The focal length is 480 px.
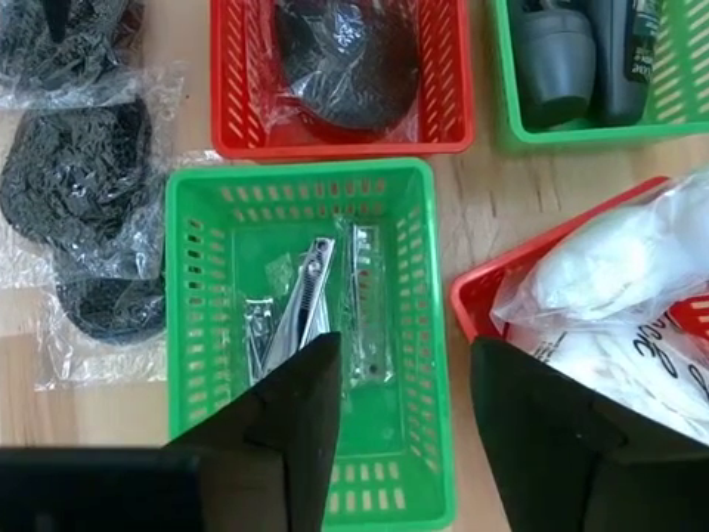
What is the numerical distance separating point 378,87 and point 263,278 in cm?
11.5

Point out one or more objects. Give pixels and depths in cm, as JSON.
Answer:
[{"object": "green basket", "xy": [206, 200], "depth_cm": 22.1}, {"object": "white packets", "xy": [641, 251], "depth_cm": 16.6}, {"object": "red basket", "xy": [457, 89], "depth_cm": 21.5}]

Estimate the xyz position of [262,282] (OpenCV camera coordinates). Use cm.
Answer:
(-4.8, 0.9, 25.1)

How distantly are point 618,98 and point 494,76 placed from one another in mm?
66

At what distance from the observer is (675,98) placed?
250mm

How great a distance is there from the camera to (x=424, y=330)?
209 mm

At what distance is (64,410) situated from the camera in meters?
0.25

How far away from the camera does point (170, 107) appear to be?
26.5 cm

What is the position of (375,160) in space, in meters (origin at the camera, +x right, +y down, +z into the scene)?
(0.009, -0.045, 0.206)

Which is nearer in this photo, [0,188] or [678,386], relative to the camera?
[678,386]

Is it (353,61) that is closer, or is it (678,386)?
(678,386)

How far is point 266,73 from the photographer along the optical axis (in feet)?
0.83

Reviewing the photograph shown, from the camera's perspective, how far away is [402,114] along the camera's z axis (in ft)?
0.84

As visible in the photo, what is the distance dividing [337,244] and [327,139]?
0.06 metres

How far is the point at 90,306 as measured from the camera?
0.24 metres

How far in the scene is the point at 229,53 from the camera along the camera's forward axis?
0.724ft

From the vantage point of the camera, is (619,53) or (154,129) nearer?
(619,53)

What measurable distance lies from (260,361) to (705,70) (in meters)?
0.26
